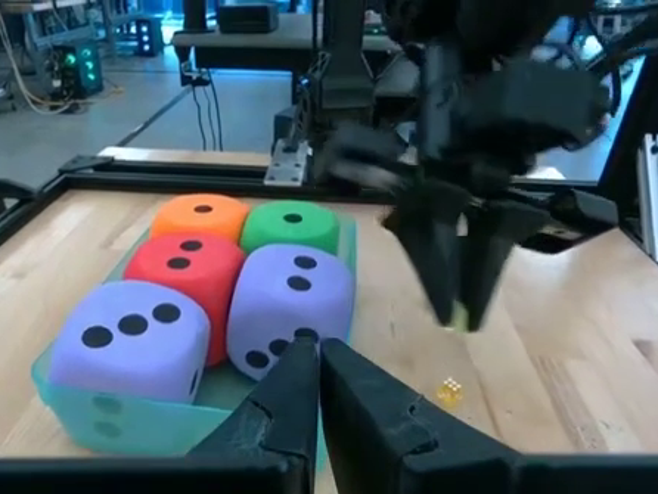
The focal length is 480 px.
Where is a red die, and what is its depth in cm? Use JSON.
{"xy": [189, 260], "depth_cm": 34.9}
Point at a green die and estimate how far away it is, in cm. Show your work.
Position in the image: (285, 221)
Endpoints: (244, 226), (340, 228)
Apparent size = √((340 - 244)² + (228 - 226)²) = 96 px
Actual size ≈ 7.9 cm
Depth = focal length × actual size / apparent size = 480 × 7.9 / 96 = 39.5 cm
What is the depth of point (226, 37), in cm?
99.4
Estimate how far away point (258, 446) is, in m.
0.061
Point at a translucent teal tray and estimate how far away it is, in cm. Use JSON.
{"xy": [114, 425], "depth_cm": 27.0}
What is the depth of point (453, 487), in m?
0.043
